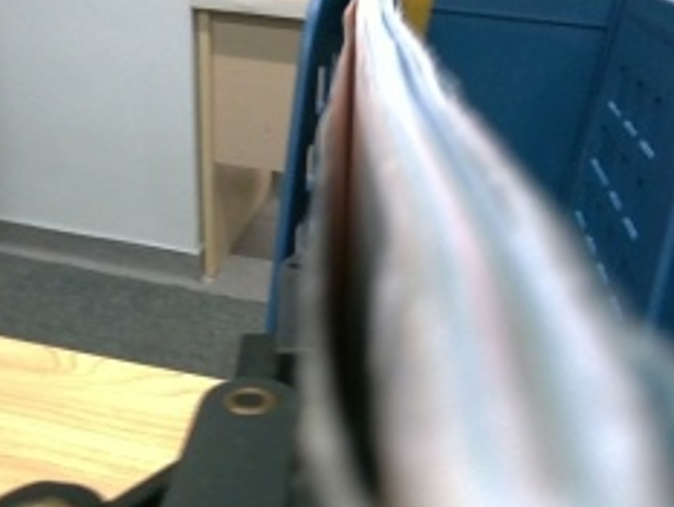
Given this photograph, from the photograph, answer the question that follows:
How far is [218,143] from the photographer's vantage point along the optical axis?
4.809 ft

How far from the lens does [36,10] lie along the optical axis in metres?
1.353

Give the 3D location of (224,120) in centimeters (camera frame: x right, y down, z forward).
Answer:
(-26.0, -30.6, 143.6)

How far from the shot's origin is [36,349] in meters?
0.436

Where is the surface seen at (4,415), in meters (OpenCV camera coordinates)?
(-0.208, 0.101, 0.379)

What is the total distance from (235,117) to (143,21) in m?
0.280

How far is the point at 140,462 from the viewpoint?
0.358 meters

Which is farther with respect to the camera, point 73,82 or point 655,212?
point 73,82

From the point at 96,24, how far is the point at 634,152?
1.410 meters

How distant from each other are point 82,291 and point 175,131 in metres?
0.475

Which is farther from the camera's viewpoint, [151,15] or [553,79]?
[151,15]

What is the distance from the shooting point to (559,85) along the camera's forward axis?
21.3 cm

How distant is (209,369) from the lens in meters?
1.335

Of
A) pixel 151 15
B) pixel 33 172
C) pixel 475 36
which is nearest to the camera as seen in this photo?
pixel 475 36

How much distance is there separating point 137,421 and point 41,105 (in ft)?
4.289

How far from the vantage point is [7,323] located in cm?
141.5

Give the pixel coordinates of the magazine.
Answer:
(446, 273)

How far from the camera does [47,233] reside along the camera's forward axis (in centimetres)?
163.4
